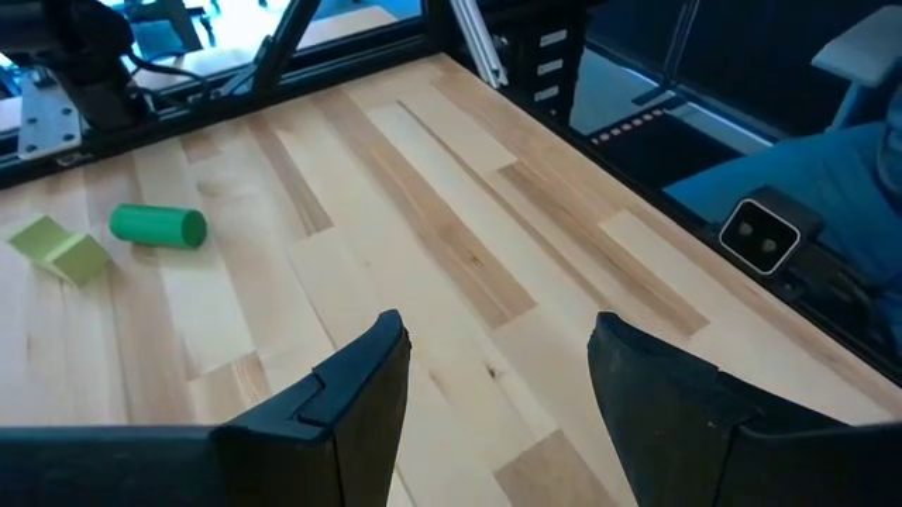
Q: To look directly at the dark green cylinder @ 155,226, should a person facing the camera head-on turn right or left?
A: right
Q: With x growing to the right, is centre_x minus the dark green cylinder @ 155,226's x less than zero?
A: no
